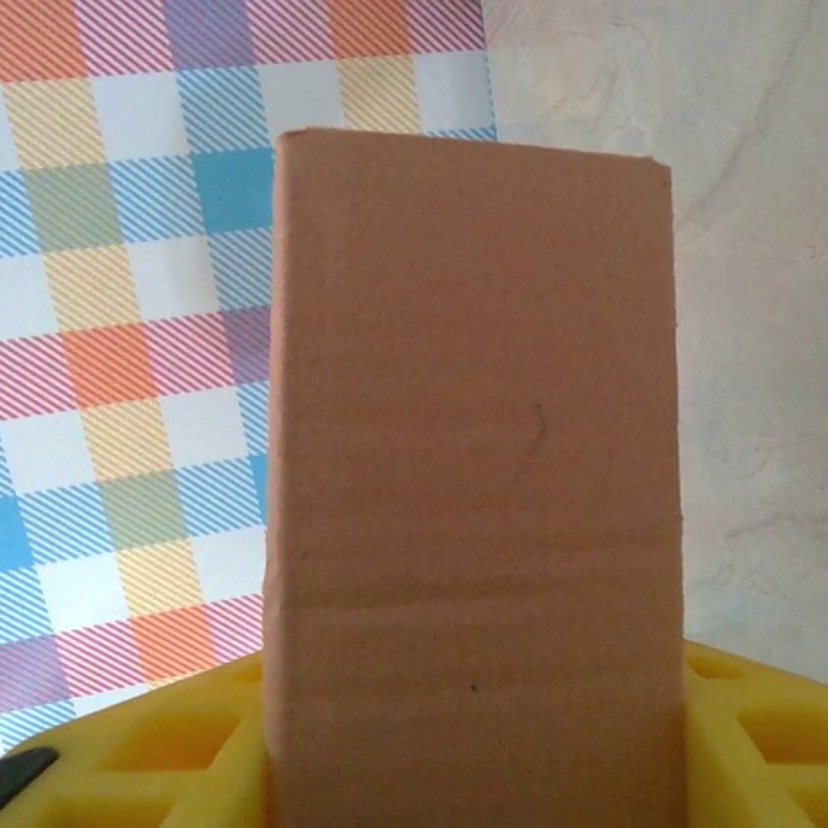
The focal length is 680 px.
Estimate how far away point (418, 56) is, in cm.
78.3
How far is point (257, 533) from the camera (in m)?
0.831
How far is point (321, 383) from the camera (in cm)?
6.9
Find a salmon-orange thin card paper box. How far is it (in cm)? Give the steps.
Position in the image: (473, 585)
Endpoints: (269, 479), (678, 479)
Apparent span = 678 − 269 = 409 px
Real span ≈ 4.4 cm
Distance = focal length × real span ÷ apparent span = 680 × 4.4 ÷ 409 = 7.3 cm
